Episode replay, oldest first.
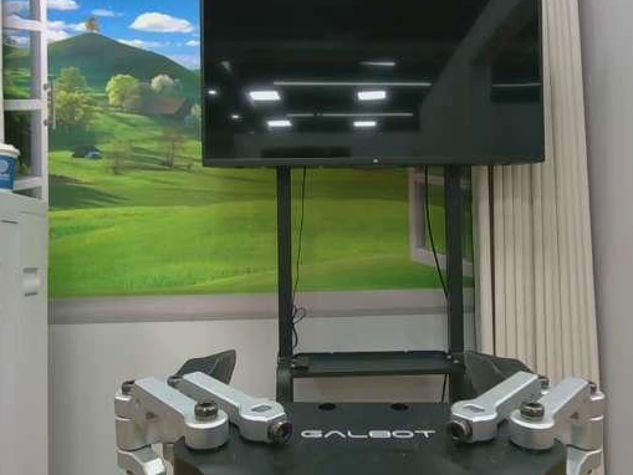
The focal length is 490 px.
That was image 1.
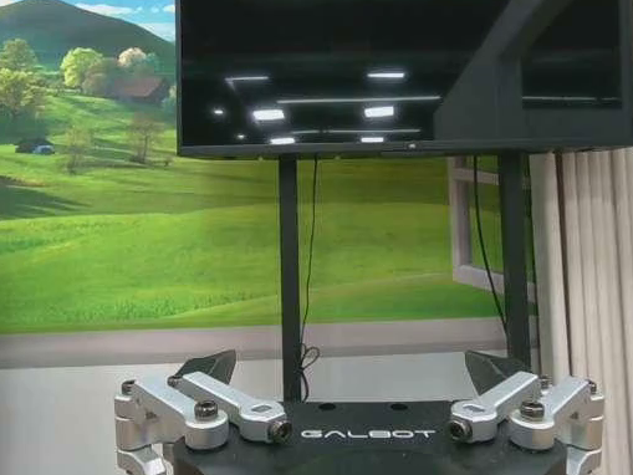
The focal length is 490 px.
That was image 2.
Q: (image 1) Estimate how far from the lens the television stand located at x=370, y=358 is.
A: 1.44 m
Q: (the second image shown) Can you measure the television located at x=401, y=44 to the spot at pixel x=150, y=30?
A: 0.67 m
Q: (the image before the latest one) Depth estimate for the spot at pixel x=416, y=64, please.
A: 1.37 m
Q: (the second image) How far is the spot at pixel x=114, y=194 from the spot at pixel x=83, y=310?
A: 0.30 m
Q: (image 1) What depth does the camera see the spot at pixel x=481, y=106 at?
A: 1.37 m
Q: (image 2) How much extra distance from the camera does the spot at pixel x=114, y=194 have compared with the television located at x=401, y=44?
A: 0.21 m
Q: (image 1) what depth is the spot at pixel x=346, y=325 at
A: 1.59 m
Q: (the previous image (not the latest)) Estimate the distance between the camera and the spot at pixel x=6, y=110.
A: 1.57 m
